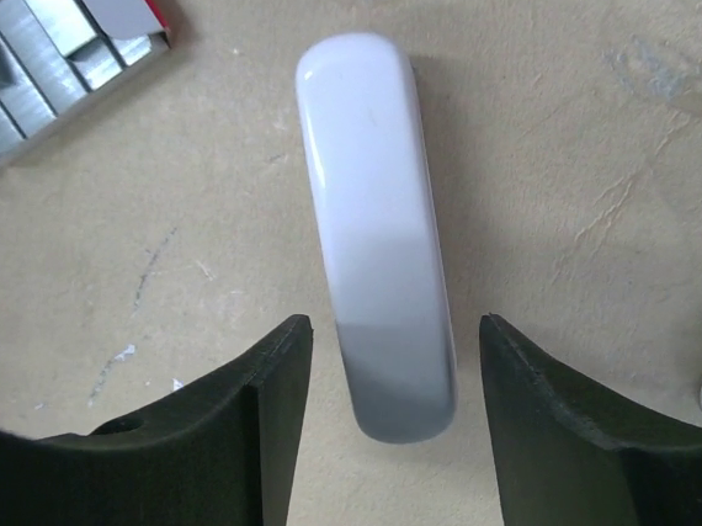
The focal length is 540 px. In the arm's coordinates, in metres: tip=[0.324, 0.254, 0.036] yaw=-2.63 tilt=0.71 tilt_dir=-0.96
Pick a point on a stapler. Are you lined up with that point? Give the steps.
Stapler: pixel (373, 213)
Where the gripper would land if lowered straight down: (394, 325)
Offset right in the image: about -0.003 m
Offset up in the image: about 0.033 m
Image right, in the arm's axes = (cos(yaw), sin(yaw)) = (cos(-2.63), sin(-2.63)) = (-0.872, -0.490)
Image up, in the arm's axes = (-sin(yaw), cos(yaw)) = (0.490, -0.872)
Move = offset right * image right + offset up * image up = -0.003 * (-0.872, -0.490) + 0.033 * (0.490, -0.872) = (0.019, -0.027) m
Goal = tip + move = (0.324, 0.254) + (0.019, -0.027) = (0.343, 0.227) m
Distance to move = sqrt(0.019^2 + (-0.027)^2) = 0.033 m
Lined up (within 0.02 m)? 0.033 >= 0.02, so no
